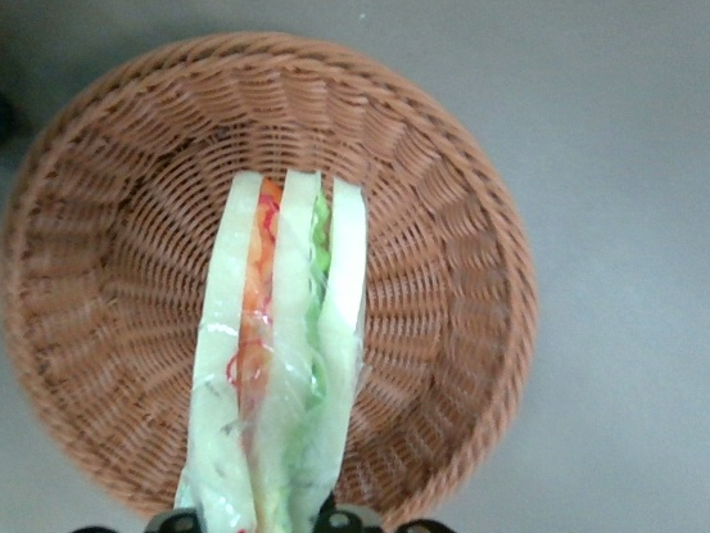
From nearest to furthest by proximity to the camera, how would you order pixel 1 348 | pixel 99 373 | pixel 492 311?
pixel 492 311, pixel 99 373, pixel 1 348

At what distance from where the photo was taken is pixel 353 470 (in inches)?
12.32

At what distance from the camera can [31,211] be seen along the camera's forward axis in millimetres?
255

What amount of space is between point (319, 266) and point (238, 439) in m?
0.051

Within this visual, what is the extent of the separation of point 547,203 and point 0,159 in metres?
0.334

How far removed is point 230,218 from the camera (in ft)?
0.478

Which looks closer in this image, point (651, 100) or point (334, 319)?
point (334, 319)

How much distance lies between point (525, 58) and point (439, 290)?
13.9cm

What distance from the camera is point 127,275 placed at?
0.986ft

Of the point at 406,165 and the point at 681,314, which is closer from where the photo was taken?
the point at 406,165

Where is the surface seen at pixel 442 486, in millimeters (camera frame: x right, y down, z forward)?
(50, 127, 283)

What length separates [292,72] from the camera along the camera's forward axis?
0.809 ft

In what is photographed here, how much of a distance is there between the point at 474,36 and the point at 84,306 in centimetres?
27.6

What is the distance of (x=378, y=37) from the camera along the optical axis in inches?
11.19

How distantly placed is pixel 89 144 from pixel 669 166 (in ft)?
1.058

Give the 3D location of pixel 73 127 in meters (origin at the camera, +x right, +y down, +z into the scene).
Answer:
(-0.139, -0.068, 0.244)

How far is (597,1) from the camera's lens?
0.279m

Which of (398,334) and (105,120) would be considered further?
(398,334)

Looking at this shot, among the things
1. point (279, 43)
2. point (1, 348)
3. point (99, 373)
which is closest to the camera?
point (279, 43)

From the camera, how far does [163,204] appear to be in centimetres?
29.1

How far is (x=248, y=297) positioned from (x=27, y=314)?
0.674 ft

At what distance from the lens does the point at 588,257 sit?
1.011 feet

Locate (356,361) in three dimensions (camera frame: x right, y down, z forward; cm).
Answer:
(0.0, 2.6, 13.3)
